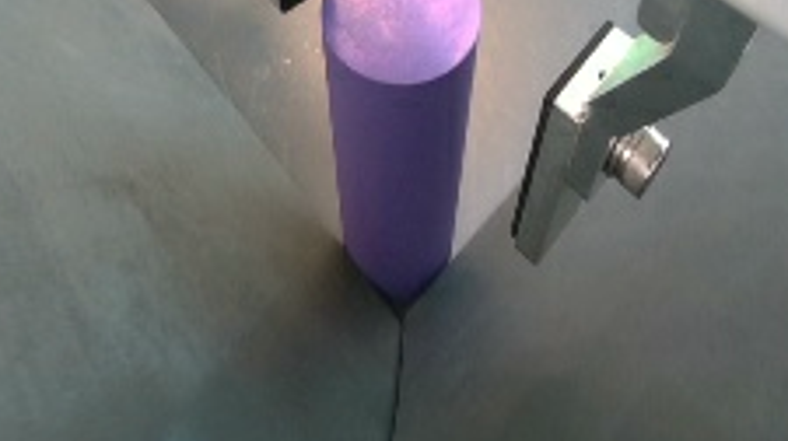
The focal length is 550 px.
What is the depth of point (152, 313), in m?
0.146
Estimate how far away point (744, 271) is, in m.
0.222
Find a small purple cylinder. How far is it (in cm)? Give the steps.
Position in the image: (401, 19)
Edges: (334, 124), (464, 124)
Size in pixels = 464 - 334 = 130 px
Actual size ≈ 4.2 cm
Depth = focal length · actual size / size in pixels = 550 · 4.2 / 130 = 17.8 cm
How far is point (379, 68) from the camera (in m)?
0.157
